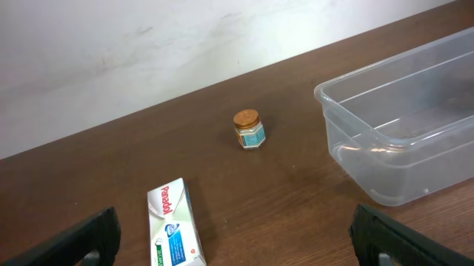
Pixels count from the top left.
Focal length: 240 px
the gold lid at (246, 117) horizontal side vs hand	Right.
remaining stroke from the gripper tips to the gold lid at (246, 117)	274 mm.
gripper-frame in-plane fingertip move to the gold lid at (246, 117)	Right by 13 mm, down by 69 mm.
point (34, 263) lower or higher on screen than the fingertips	Lower.
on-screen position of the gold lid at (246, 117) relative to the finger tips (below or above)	Above.
